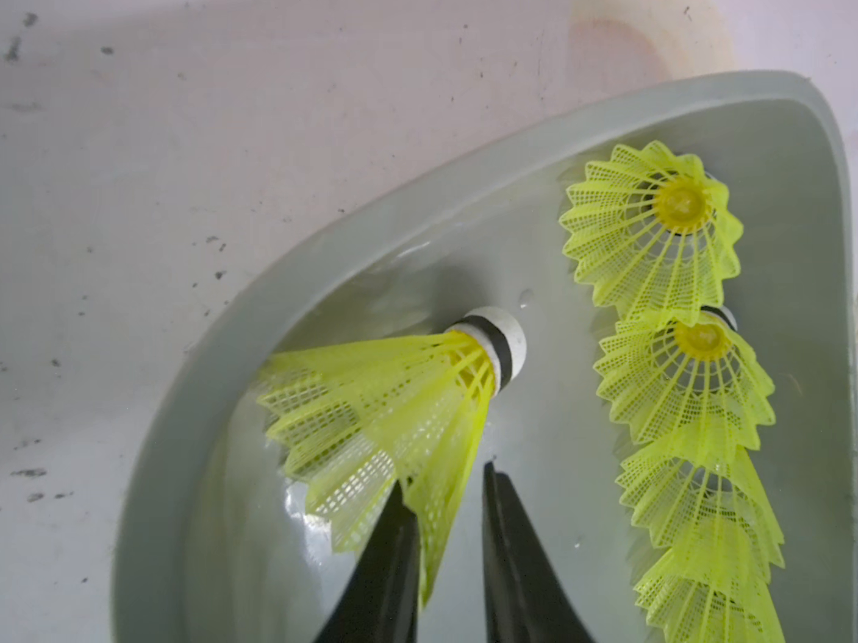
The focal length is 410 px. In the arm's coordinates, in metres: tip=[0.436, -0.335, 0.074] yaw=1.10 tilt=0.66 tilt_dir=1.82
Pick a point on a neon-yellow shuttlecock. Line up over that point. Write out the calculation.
Neon-yellow shuttlecock: pixel (650, 223)
Spot straight below the gripper: (446, 493)
Error right in the picture ~ 0.126 m
Error up in the picture ~ 0.064 m
Picture right, in the arm's axes = (cos(yaw), sin(yaw)) = (cos(1.10), sin(1.10)) = (0.454, 0.891)
Picture up, in the arm's axes = (-sin(yaw), cos(yaw)) = (-0.891, 0.454)
Move = error right * picture right + error up * picture up = 0.126 * (0.454, 0.891) + 0.064 * (-0.891, 0.454) = (0.000, 0.141) m
New position = tip + move = (0.436, -0.335) + (0.000, 0.141) = (0.436, -0.194) m
Length of the move = sqrt(0.000**2 + 0.141**2) = 0.141 m
Already lined up (within 0.02 m)? 0.141 >= 0.02, so no
